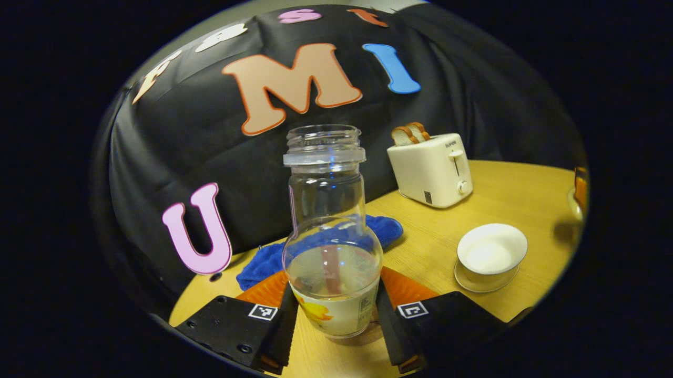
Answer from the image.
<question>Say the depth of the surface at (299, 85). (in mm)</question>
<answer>368 millimeters.</answer>
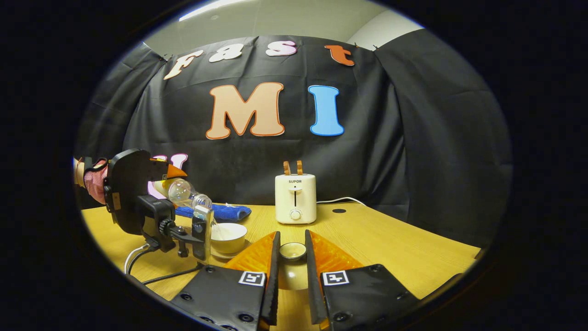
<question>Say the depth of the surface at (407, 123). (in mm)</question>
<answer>557 millimeters.</answer>
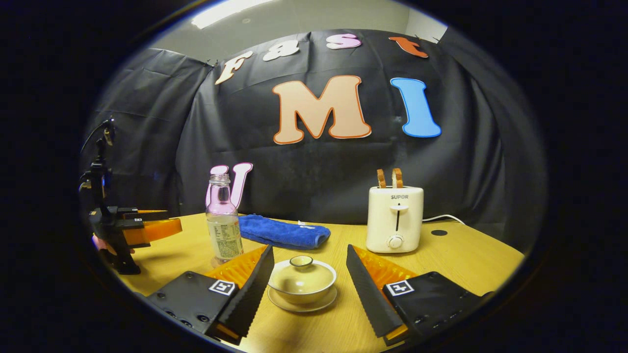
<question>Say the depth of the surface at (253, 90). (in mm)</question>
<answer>665 millimeters.</answer>
